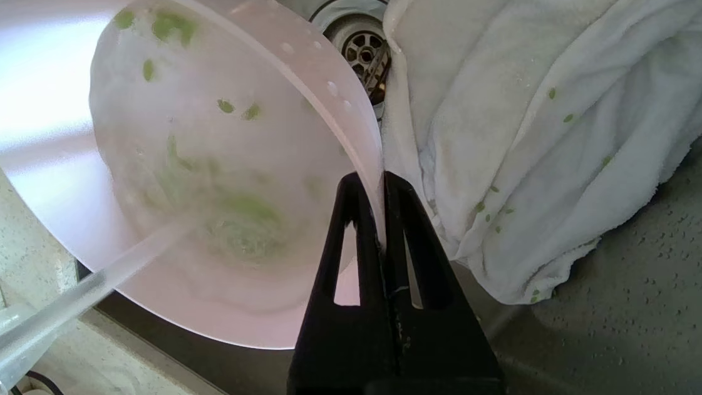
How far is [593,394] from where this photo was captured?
279mm

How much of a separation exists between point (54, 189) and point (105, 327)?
0.288 metres

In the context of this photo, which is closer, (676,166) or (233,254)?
(233,254)

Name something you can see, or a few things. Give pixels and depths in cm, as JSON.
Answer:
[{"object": "drain", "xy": [364, 53], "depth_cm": 39.3}, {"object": "bowl", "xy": [123, 163], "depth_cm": 18.4}, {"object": "crumpled white cloth", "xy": [549, 120], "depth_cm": 32.0}]

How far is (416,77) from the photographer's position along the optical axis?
0.348m

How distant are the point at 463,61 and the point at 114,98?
260mm

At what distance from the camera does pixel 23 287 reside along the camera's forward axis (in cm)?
39.0

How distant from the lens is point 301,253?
0.191 metres

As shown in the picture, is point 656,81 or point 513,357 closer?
point 656,81

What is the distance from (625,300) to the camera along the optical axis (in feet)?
0.964

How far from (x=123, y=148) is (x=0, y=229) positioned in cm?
27.7

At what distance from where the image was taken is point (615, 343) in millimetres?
282

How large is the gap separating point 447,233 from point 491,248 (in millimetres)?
45

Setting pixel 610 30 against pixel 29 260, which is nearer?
pixel 610 30

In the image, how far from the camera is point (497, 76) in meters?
0.321

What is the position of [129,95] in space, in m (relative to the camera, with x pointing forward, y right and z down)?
(0.169, -0.094, -0.044)

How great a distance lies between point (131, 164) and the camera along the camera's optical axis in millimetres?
185

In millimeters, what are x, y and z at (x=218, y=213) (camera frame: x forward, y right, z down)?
(197, -65, 8)
